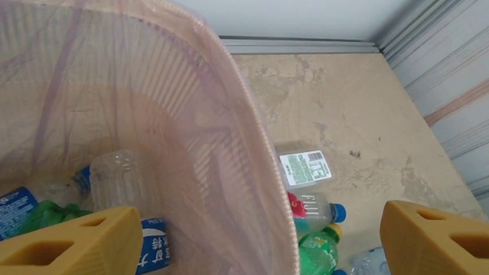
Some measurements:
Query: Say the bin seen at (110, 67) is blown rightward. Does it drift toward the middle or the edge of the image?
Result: the middle
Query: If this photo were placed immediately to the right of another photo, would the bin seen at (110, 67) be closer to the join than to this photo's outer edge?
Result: yes
